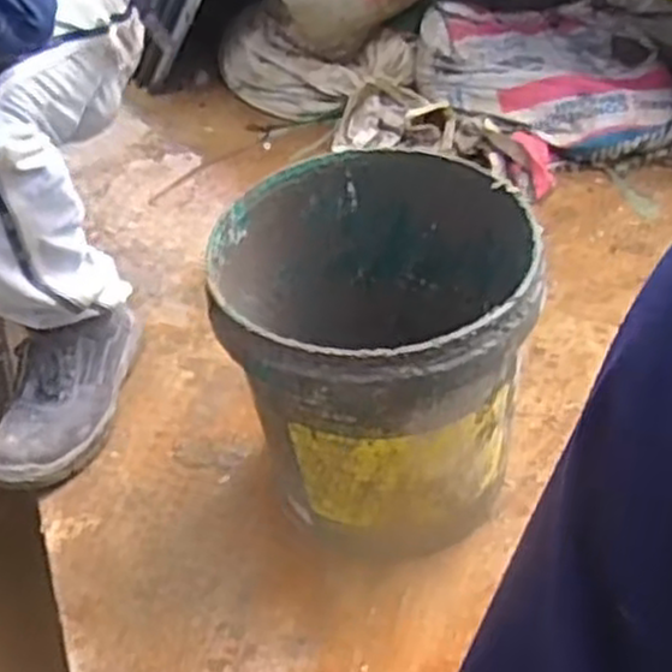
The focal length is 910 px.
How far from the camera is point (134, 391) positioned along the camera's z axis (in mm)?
1131

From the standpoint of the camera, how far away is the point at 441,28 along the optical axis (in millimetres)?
1503

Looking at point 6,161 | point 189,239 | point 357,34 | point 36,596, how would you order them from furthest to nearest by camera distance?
point 357,34 → point 189,239 → point 36,596 → point 6,161

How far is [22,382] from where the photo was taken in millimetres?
1060

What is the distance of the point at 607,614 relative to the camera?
23.6cm

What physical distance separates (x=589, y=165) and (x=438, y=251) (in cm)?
58.1

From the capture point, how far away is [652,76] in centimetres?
144.4

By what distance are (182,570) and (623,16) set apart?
1.191 m

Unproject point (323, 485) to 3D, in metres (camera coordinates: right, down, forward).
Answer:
(-0.011, 0.139, 0.852)

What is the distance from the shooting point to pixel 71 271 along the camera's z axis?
97.1 centimetres

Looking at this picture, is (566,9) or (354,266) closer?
(354,266)

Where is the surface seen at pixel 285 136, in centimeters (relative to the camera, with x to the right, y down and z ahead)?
(-8.4, -33.8, 154.5)

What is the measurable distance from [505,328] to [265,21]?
1.080m

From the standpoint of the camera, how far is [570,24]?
153.8 centimetres

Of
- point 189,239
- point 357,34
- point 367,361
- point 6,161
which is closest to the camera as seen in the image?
point 367,361

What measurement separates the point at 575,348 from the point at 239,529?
477mm

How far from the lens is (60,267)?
94.7 cm

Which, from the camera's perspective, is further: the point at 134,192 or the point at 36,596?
the point at 134,192

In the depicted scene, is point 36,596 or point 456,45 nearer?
point 36,596

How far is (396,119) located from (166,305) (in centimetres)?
51.9

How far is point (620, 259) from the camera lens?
1246mm

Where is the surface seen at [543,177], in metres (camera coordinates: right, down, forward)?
(0.317, -0.241, 1.369)

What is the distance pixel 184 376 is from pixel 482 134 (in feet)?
2.042
